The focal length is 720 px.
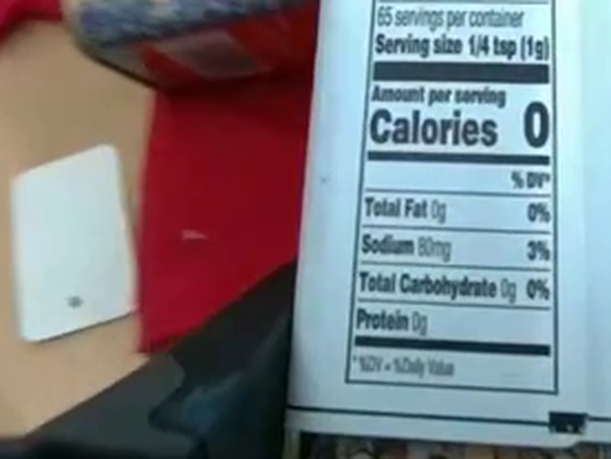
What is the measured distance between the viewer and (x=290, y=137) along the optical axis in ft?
0.622

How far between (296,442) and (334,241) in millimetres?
23

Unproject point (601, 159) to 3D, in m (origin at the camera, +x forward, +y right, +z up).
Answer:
(0.081, 0.035, 0.008)

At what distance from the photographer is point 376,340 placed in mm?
82

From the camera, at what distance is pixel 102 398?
0.226 ft

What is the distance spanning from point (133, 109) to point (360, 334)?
0.152 metres

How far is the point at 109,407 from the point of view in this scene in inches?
2.61

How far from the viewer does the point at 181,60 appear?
0.175 metres

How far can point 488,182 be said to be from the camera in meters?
0.083

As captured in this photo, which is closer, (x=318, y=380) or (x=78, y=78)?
(x=318, y=380)

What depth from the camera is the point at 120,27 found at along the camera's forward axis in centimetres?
16.5

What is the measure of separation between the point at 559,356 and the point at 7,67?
208 mm

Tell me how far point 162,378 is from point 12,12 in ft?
0.638

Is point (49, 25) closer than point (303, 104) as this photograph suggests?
No

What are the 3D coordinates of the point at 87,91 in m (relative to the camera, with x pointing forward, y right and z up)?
(0.222, -0.065, 0.042)

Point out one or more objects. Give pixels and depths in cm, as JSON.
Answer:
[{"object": "white-capped bottle", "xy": [468, 168], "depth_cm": 8.3}]

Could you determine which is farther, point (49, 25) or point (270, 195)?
point (49, 25)

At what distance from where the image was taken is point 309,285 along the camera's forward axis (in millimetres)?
86
